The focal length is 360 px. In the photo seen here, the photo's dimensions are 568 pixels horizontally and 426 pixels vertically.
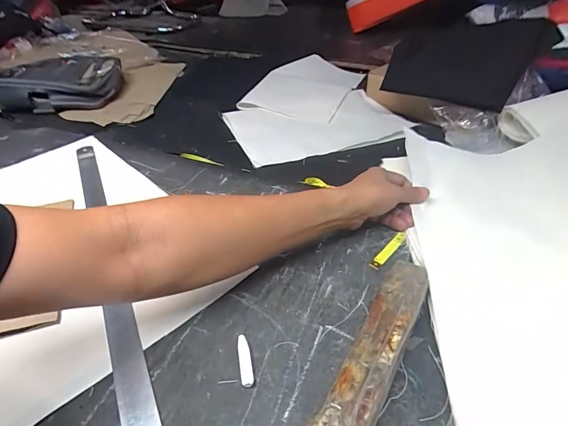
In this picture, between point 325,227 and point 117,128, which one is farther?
point 117,128

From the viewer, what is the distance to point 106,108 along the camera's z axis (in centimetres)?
89.5

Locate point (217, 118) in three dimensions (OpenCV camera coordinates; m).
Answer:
(-0.156, -0.221, 0.840)

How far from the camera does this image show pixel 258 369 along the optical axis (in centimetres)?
33.8

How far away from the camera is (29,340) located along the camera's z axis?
35.5cm

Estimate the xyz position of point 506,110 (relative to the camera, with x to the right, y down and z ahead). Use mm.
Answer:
(402, -186, 686)

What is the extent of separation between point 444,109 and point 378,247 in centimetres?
40.7

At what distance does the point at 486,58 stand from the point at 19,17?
143.6 cm

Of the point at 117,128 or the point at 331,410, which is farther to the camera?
the point at 117,128

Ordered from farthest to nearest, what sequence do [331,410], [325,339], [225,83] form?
[225,83], [325,339], [331,410]

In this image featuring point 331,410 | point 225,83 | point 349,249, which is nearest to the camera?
point 331,410

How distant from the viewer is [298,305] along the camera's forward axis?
39.9 centimetres

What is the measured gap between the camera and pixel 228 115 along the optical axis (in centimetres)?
82.9

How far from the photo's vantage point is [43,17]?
1.367 metres

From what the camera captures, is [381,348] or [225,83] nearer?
[381,348]

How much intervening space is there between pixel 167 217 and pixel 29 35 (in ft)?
4.397

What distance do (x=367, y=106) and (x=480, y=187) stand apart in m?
0.384

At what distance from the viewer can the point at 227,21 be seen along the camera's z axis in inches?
74.29

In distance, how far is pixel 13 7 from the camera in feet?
3.917

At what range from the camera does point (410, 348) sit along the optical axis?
14.17 inches

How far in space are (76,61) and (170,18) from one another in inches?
39.81

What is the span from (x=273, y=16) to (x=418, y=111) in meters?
1.346

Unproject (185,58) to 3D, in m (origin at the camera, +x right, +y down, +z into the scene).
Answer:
(-0.357, -0.559, 1.292)
